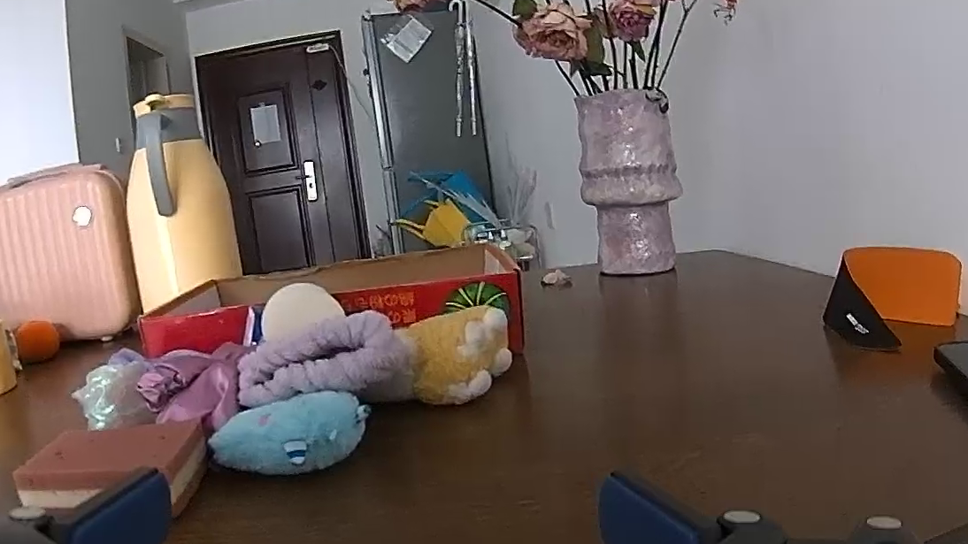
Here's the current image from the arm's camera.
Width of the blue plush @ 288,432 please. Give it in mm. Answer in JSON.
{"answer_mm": 42}
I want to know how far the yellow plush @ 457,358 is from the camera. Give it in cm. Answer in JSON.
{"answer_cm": 42.6}
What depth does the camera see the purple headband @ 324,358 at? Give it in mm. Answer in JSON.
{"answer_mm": 393}
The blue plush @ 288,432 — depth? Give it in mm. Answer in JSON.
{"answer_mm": 342}
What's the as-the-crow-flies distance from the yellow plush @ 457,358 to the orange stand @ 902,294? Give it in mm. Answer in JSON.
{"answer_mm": 392}
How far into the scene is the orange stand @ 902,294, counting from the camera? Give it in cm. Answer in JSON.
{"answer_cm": 43.1}
